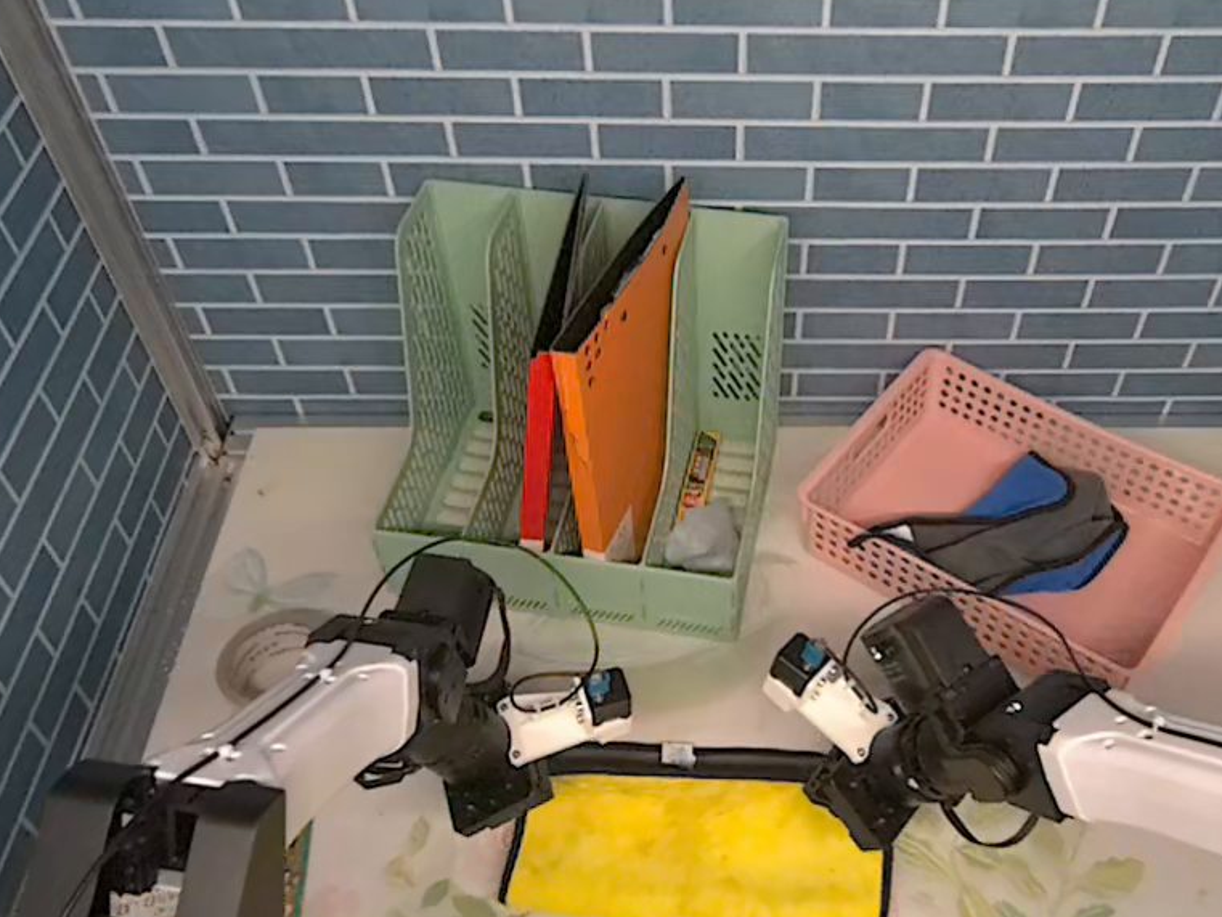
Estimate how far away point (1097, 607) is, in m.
1.088
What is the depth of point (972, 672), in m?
0.733
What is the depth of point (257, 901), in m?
0.476
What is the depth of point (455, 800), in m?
0.829
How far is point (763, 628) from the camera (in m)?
1.077
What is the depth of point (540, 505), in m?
0.978
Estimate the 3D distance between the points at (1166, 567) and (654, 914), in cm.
59.5
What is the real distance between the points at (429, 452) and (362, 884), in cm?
41.2
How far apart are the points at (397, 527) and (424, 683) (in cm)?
42.6
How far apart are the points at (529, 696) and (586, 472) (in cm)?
18.6
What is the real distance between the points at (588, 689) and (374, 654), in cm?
20.0
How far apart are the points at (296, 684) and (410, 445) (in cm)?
50.9
